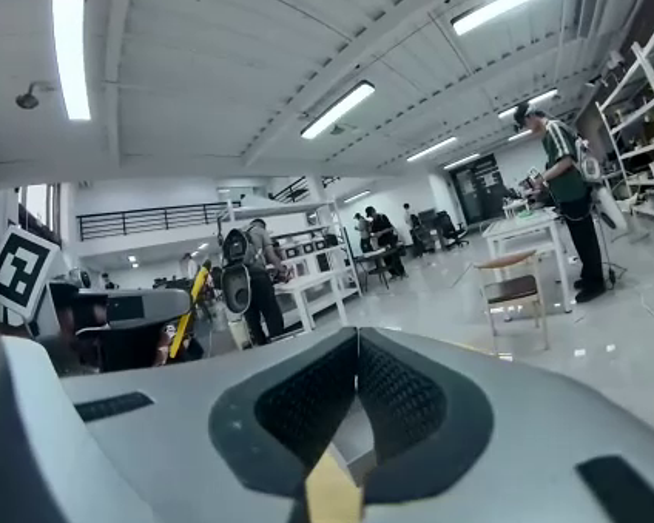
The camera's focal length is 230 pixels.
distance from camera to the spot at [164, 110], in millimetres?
2083 millimetres

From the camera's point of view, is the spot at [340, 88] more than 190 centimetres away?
yes

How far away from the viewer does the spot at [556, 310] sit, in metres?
1.429 metres

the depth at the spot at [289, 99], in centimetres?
249.5 centimetres

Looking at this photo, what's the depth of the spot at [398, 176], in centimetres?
475.5 centimetres

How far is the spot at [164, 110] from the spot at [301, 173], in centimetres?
271.7 centimetres

